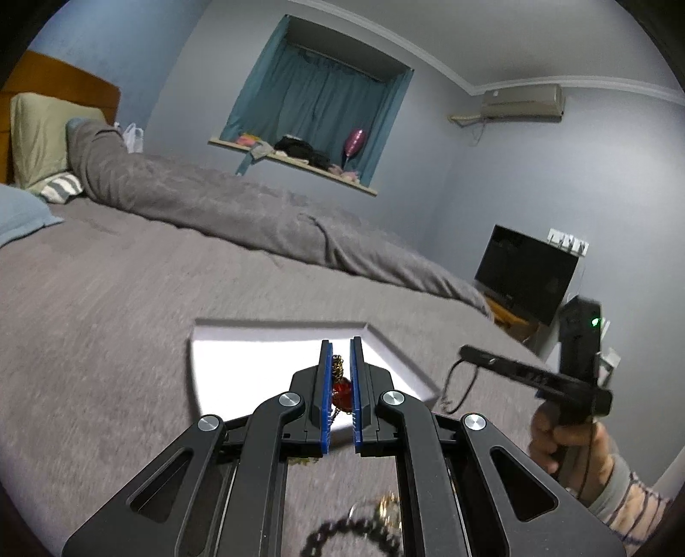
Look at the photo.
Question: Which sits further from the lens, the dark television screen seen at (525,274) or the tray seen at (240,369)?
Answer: The dark television screen

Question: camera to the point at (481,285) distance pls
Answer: 5.7 feet

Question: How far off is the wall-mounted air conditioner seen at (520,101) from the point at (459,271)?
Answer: 5.7 feet

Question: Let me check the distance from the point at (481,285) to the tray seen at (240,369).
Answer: 6.0 feet

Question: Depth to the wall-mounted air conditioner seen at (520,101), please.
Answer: 5.0 feet

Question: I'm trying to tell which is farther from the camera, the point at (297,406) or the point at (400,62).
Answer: The point at (400,62)

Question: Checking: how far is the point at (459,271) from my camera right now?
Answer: 7.1 feet

